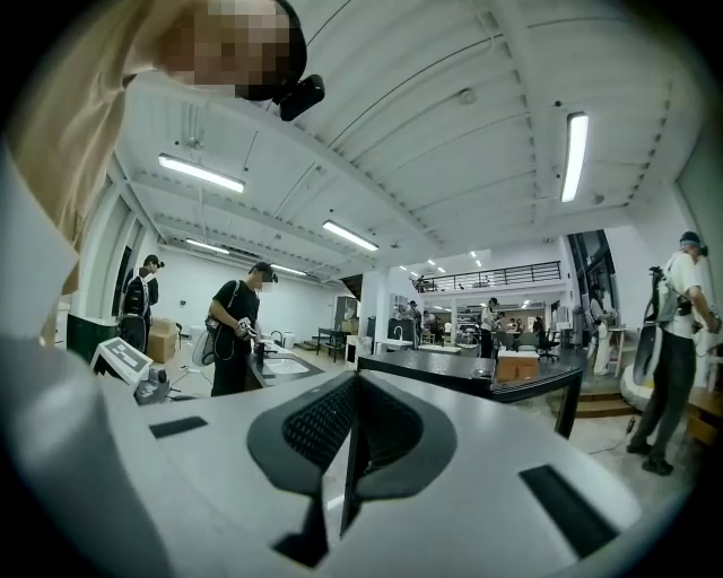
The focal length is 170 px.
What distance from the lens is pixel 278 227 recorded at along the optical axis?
303.2 cm

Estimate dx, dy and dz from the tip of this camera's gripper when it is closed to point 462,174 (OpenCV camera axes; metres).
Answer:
(1.223, -1.378, 1.557)

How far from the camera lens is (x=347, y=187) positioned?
2159mm

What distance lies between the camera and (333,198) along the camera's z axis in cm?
237.6

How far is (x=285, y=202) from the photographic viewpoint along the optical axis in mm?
2498

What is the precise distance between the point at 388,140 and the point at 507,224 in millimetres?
2513

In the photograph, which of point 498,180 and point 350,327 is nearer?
point 498,180

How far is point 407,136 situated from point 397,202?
101.9cm

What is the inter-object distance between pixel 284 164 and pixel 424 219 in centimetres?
226.0

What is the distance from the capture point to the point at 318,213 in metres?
2.800

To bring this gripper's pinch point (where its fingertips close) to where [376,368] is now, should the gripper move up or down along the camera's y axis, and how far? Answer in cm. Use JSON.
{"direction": "down", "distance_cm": 20.1}

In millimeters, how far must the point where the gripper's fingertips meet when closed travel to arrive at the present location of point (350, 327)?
4810

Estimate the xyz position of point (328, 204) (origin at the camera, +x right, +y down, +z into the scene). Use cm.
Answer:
(-52.3, -127.0, 254.4)

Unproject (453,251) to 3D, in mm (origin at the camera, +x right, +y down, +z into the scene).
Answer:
(2001, -729, 3405)

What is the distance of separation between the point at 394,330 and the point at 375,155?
11.579 ft

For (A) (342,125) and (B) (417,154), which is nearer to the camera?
(A) (342,125)

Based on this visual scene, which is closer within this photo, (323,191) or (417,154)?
(417,154)

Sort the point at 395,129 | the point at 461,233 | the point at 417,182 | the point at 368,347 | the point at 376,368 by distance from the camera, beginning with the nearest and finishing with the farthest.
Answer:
1. the point at 376,368
2. the point at 395,129
3. the point at 417,182
4. the point at 461,233
5. the point at 368,347

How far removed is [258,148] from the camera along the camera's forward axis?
147.6 cm

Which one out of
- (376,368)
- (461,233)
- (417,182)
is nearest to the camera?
(376,368)

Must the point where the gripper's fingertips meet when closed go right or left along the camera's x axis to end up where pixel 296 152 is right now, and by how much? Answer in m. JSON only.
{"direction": "left", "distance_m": 0.730}

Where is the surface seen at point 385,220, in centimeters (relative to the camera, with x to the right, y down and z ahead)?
(43.0, -112.0, 286.2)

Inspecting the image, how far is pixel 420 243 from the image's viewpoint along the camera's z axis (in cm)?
348.2

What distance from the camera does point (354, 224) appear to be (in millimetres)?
3048

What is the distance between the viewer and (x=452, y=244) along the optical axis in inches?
133.55

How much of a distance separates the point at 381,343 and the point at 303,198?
3.392 m

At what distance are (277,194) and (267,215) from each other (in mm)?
709
